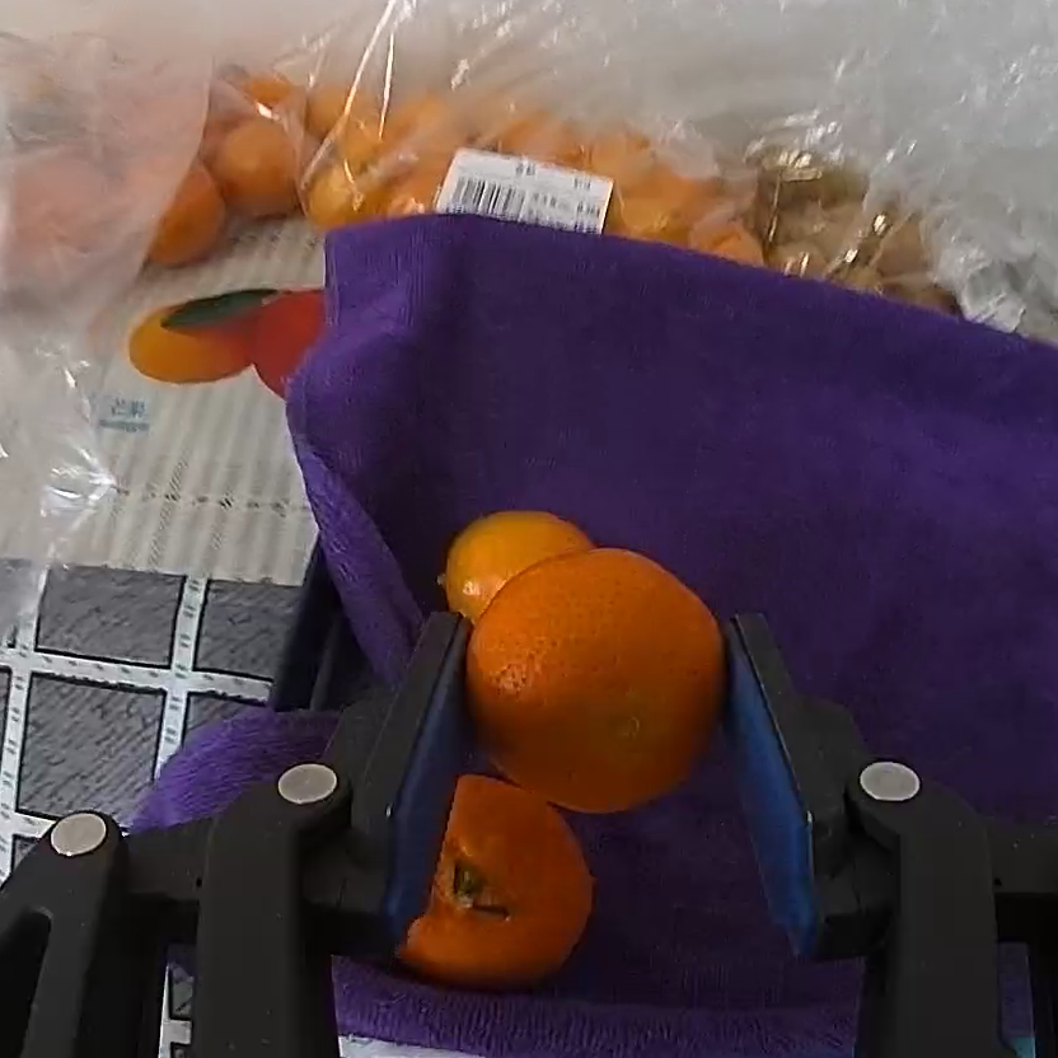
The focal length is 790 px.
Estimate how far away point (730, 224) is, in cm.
26.5
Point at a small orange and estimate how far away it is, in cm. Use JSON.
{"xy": [497, 542], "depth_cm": 16.0}
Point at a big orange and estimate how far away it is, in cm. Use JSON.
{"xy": [590, 656], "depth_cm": 9.9}
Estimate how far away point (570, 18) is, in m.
0.255
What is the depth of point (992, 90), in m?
0.272
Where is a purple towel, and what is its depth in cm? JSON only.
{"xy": [986, 537], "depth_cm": 22.0}
